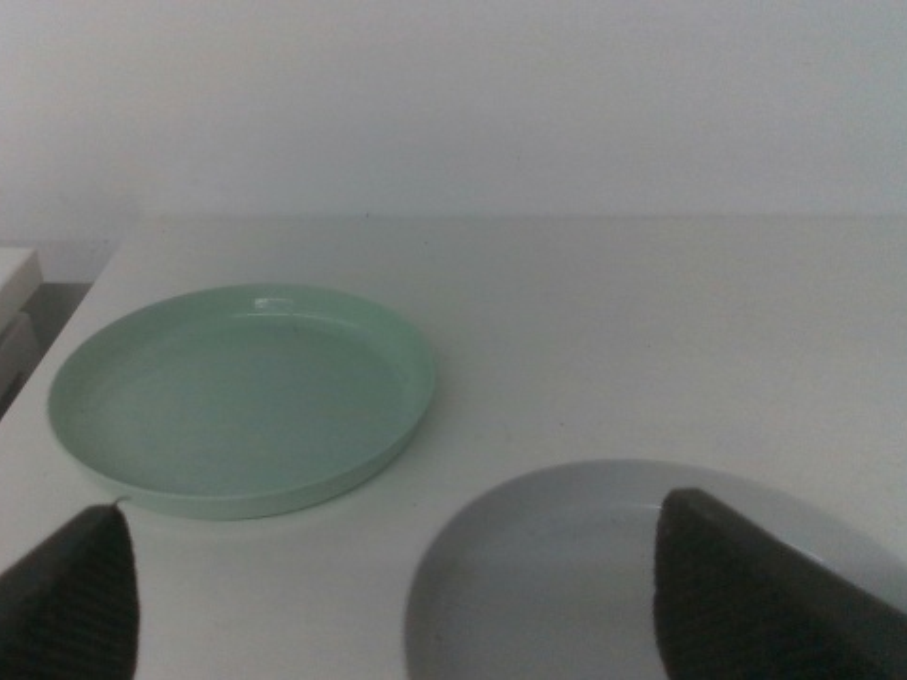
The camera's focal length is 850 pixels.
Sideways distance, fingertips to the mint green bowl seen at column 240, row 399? 3in left.
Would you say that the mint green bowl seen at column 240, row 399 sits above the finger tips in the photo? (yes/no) Yes.
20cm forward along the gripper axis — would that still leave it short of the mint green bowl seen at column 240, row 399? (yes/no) Yes.
